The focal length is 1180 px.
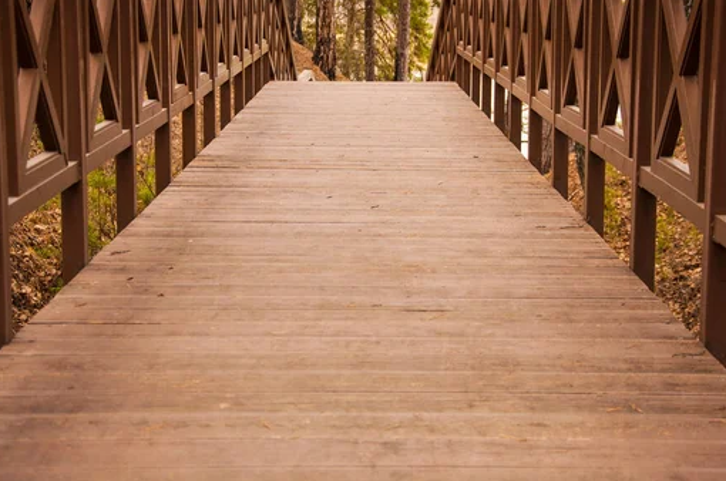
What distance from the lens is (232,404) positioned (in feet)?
10.3

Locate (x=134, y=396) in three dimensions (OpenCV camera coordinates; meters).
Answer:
(-0.62, 0.42, 3.20)

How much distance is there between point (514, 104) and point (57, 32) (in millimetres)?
4609

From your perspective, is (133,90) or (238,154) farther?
(238,154)

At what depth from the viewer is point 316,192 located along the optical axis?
240 inches

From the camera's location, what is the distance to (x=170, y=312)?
4.00m

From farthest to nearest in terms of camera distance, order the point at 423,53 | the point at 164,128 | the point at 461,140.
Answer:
the point at 423,53 > the point at 461,140 > the point at 164,128

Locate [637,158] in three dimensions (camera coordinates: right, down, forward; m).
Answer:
(1.07, -0.32, 4.58)

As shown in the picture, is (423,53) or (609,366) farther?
(423,53)

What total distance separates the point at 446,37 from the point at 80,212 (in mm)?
9396

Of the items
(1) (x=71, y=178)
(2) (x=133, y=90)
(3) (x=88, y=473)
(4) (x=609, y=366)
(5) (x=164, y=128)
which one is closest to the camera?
(3) (x=88, y=473)

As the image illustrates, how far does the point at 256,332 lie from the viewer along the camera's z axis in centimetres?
379

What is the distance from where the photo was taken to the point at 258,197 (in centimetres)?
600

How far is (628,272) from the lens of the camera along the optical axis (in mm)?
4549

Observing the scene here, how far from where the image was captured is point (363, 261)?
4.72m

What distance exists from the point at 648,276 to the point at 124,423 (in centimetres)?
237

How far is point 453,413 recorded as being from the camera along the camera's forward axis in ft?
10.1

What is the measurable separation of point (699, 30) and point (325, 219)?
7.34 feet

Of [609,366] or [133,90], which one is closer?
[609,366]

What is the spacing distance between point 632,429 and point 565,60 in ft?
11.9

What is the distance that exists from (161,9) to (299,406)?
359 centimetres

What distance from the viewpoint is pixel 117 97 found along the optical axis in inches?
206

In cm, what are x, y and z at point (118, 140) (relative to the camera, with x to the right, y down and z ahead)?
(-107, -44, 518)
